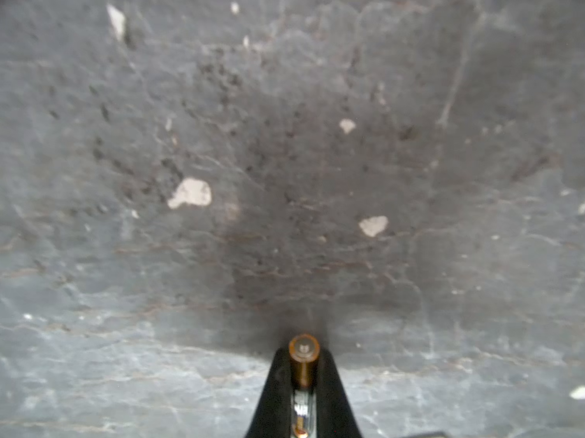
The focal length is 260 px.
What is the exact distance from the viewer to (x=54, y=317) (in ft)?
0.319

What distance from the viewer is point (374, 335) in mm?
92

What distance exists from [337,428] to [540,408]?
0.346ft

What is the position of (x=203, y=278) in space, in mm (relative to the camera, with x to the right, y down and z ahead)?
(-28, 18, 86)

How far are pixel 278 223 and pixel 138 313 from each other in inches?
2.35

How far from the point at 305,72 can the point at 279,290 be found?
2.37 inches

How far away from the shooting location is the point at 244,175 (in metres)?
0.071

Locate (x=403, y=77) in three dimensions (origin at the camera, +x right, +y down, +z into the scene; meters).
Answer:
(0.026, -0.031, 0.059)

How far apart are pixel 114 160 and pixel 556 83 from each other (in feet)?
0.361

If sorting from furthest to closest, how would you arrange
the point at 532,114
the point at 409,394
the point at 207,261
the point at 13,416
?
the point at 13,416
the point at 409,394
the point at 207,261
the point at 532,114

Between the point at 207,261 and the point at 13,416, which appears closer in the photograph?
the point at 207,261

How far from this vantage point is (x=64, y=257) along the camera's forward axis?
0.086 meters

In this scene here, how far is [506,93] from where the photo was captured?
0.191 ft

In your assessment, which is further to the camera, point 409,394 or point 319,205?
point 409,394

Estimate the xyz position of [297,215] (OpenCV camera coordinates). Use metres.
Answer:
(0.001, -0.001, 0.075)

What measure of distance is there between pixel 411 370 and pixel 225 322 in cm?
7.2

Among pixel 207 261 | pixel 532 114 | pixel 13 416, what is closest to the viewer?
pixel 532 114

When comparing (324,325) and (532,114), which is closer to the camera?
(532,114)

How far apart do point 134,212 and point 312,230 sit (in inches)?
2.01

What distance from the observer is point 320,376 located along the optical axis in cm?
7.9

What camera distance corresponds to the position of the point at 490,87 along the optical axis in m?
0.058

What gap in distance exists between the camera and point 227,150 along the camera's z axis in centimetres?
6.9

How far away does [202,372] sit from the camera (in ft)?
0.344
